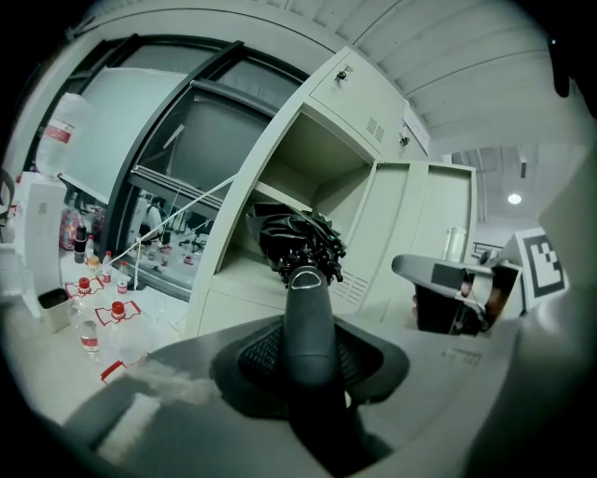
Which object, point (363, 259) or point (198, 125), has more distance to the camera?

point (198, 125)

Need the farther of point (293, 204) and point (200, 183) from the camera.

point (200, 183)

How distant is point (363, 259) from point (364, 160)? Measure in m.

~0.277 metres

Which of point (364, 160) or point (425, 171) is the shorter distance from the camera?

point (425, 171)

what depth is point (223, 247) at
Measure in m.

~0.229 metres

